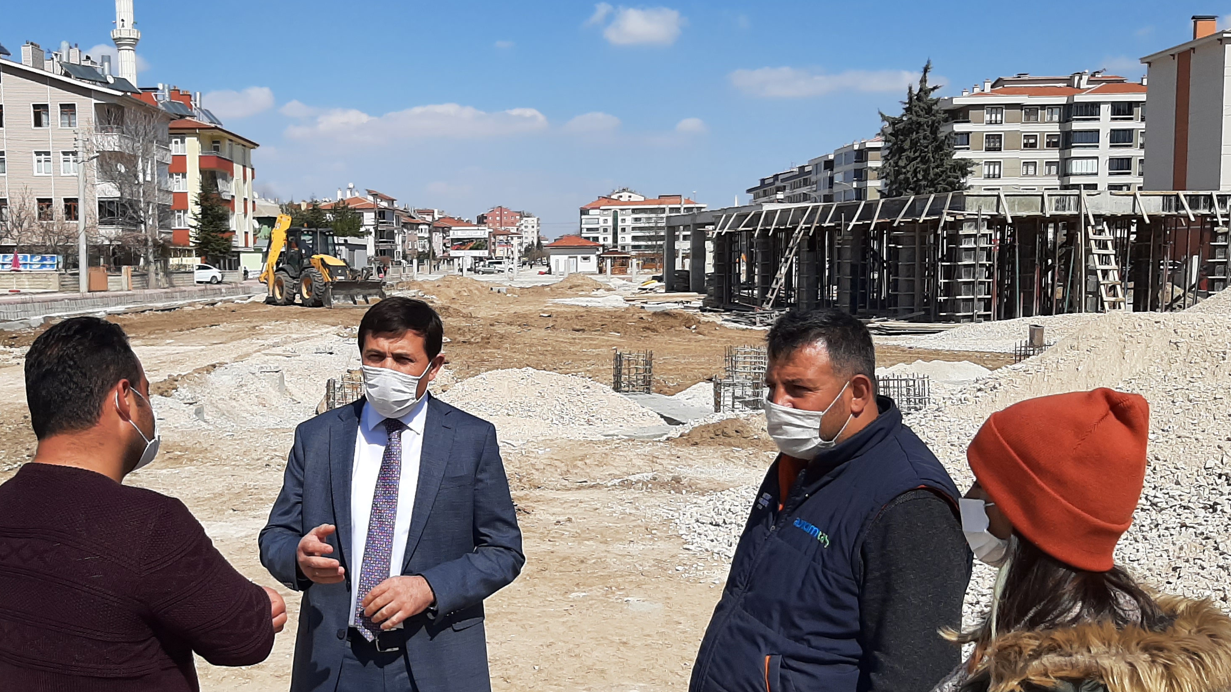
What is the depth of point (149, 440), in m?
2.045
